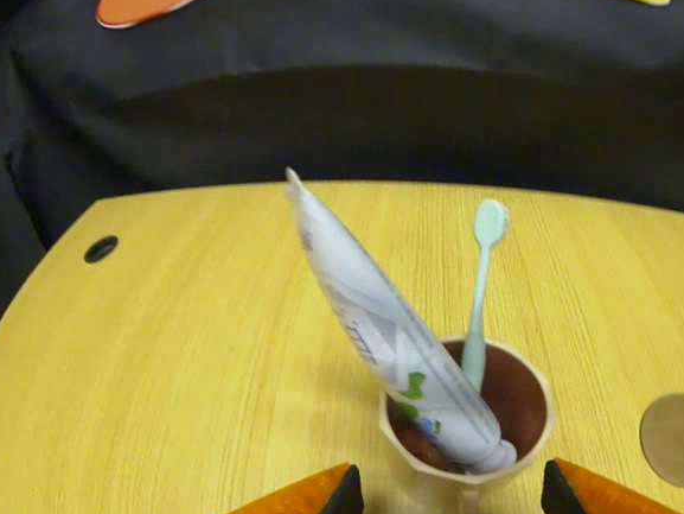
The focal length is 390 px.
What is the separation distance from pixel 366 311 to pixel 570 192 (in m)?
0.436

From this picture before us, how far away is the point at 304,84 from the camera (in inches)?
16.02

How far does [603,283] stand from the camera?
0.305 m

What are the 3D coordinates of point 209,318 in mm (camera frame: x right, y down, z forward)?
(-121, 56, 321)

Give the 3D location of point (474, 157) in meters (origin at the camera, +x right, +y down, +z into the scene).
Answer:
(0.152, -0.143, 0.429)

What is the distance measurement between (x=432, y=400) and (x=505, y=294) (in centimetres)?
21.7

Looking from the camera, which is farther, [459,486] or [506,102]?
[506,102]

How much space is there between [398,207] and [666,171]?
369 mm

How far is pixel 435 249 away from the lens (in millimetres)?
371

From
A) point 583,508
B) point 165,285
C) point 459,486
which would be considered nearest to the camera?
point 583,508

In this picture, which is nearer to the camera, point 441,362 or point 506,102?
point 441,362

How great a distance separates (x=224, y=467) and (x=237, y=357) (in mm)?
98

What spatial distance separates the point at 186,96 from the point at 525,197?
0.475 m

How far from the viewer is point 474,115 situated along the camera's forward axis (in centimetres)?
39.3

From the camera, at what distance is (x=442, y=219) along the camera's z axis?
1.360 feet

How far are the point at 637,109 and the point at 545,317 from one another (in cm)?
32.2

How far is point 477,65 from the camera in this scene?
35.3 cm

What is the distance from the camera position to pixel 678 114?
30.1cm

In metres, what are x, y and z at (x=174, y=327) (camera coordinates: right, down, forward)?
(-0.156, 0.062, 0.317)

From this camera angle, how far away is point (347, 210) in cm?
44.2

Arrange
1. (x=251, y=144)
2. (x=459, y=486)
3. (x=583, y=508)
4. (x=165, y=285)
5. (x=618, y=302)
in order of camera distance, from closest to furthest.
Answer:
1. (x=583, y=508)
2. (x=459, y=486)
3. (x=618, y=302)
4. (x=165, y=285)
5. (x=251, y=144)

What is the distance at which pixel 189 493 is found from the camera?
0.626ft
